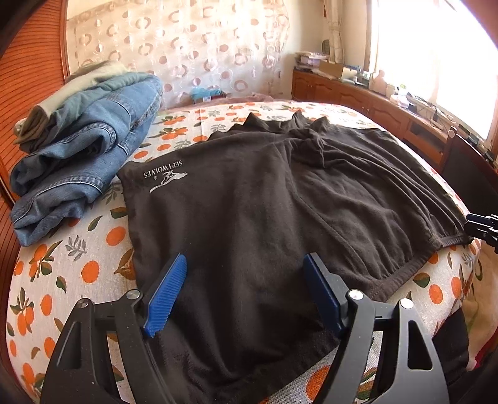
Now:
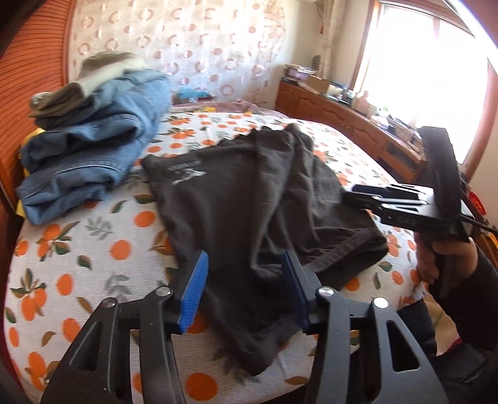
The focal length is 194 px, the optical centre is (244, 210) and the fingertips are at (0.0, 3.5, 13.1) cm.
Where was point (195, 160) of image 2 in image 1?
[176, 160]
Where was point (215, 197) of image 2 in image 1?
[193, 202]
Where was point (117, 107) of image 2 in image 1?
[86, 119]
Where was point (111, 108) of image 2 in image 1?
[81, 121]
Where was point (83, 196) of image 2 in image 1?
[60, 215]
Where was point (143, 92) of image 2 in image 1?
[119, 97]
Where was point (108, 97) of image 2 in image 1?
[75, 110]
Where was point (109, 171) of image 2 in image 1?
[81, 186]
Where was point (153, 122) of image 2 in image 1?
[135, 126]
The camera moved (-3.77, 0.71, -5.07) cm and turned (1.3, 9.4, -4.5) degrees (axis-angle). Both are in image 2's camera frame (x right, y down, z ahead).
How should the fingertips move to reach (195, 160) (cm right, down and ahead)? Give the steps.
Match in image 1: (176, 160)
Lens distortion: small
With the camera's turn undone = (176, 160) rotated by (-1.3, -9.4, 4.5) degrees = (143, 154)
Shift in x = 143 - 195 = -52 px
Pixels from centre = 143 - 244 = -101 px
Depth = (focal length * move right - pixels from centre * move ahead) / shift = (194 * (-3.77) - (-101) * (-5.07)) / (-52) = (-731.38 - 512.07) / (-52) = -1243.45 / (-52) = 23.9 cm
Right of the camera ~ -6.4 cm
Down from the camera ~ -6.5 cm
Offset = (right, down, depth) - fingertips = (-6.4, -6.5, 23.9) - (0.0, 3.5, 13.1) = (-6.4, -10.0, 10.8) cm
Would closing now pinch that exact spot? no
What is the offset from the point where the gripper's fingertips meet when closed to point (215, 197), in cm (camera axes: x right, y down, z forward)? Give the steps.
Match in image 1: (193, 202)
Lens distortion: small
With the camera's turn undone = (193, 202) rotated by (-1.3, -9.4, 4.5) degrees = (158, 201)
Shift in x = 158 - 215 = -57 px
Pixels from centre = 158 - 244 = -86 px
Depth = (focal length * move right - pixels from centre * move ahead) / shift = (194 * (-3.77) - (-86) * (-5.07)) / (-57) = (-731.38 - 436.02) / (-57) = -1167.4 / (-57) = 20.5 cm
Right of the camera = (x - centre x) * depth / focal length = (215 - 244) * 20.5 / 194 = -3.1 cm
Down from the camera = (y - centre y) * depth / focal length = (197 - 210) * 20.5 / 194 = -1.4 cm
Offset = (right, down, depth) - fingertips = (-3.1, -1.4, 20.5) - (0.0, 3.5, 13.1) = (-3.1, -4.9, 7.4) cm
Would closing now pinch that exact spot? no
